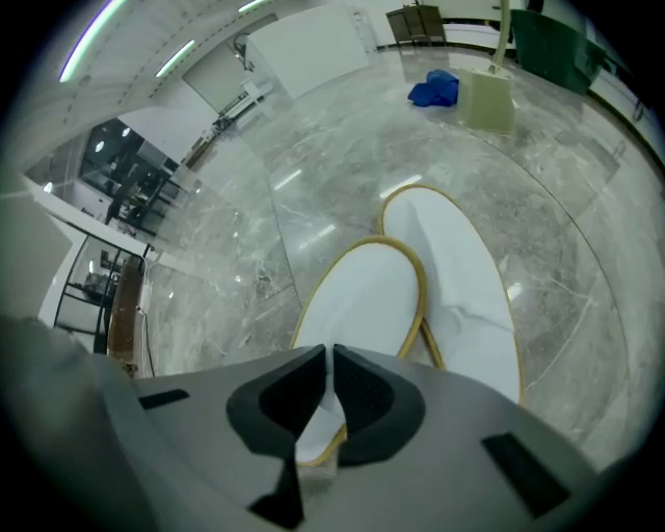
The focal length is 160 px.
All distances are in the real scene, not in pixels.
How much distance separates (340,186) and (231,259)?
0.260 m

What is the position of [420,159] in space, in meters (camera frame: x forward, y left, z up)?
(0.194, -0.137, 0.171)

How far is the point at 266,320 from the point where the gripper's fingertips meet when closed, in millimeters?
137

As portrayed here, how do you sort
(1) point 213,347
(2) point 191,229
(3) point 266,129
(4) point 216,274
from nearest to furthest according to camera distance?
(1) point 213,347, (4) point 216,274, (2) point 191,229, (3) point 266,129

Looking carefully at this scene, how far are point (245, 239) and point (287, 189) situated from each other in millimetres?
134

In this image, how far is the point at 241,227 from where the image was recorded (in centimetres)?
32.5

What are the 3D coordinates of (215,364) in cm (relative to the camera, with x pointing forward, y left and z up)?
(22.9, 21.6, -17.5)

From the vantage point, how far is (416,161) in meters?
0.196

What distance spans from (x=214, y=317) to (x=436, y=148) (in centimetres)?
50.6

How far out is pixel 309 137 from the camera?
357mm

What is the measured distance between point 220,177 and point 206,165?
1076 millimetres

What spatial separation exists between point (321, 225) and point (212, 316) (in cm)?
28.3

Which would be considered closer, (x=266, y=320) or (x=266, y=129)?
(x=266, y=320)

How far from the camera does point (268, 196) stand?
32.0 centimetres

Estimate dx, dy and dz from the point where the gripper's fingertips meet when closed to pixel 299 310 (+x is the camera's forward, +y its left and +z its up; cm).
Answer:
(8.9, 3.3, 0.3)

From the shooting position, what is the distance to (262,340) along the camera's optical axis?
0.204 m

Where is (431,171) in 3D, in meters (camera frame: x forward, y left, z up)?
(0.180, -0.142, 0.140)

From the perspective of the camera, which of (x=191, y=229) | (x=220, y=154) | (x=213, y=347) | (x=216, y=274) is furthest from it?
(x=220, y=154)

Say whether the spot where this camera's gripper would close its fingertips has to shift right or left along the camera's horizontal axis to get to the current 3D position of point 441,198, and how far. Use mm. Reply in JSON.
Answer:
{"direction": "right", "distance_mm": 123}

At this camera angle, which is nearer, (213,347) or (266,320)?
(266,320)

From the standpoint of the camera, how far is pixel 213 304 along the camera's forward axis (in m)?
0.281

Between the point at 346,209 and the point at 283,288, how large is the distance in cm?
14.5

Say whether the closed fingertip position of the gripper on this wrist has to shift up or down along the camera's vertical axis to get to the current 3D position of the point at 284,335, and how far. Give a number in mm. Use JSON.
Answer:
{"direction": "down", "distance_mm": 31}

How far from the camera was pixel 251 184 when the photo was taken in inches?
15.26

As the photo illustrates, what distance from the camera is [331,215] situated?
0.224m

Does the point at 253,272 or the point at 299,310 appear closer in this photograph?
the point at 299,310

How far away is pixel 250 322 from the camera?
22.2cm
